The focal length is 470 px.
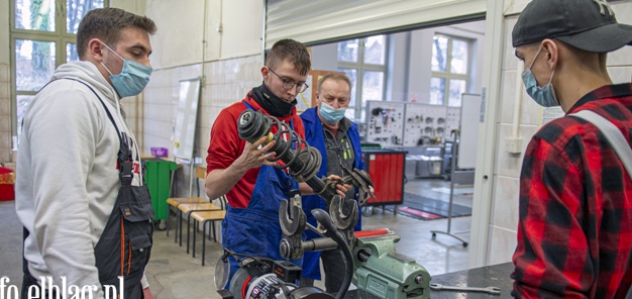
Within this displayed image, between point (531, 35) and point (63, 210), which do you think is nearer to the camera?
point (531, 35)

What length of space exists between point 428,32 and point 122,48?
870cm

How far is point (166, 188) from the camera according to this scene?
213 inches

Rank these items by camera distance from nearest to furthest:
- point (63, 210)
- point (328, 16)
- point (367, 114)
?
point (63, 210), point (328, 16), point (367, 114)

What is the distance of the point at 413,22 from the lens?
108 inches

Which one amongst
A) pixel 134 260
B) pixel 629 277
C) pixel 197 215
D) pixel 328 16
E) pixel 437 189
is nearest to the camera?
pixel 629 277

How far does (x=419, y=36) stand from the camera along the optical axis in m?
9.30

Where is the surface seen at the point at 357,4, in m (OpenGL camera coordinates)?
(0.29, 1.00, -3.22)

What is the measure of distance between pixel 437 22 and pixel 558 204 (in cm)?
200

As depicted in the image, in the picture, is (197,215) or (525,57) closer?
(525,57)

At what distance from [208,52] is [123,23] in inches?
152

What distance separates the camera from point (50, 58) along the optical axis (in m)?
7.47

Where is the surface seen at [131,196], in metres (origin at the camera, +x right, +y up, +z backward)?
(-0.52, -0.13, -1.33)

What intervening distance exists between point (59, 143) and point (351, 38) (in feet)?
8.19

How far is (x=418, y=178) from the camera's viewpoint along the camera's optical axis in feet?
32.1

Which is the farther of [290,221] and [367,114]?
[367,114]

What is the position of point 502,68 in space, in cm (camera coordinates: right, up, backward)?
(91, 40, -225)

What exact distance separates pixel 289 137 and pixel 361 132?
6285 mm

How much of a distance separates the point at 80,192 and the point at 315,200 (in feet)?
4.17

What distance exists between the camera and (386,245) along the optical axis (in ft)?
5.44

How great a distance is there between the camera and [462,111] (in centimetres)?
474

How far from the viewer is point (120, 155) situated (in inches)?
52.2

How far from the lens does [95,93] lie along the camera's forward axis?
1311 millimetres
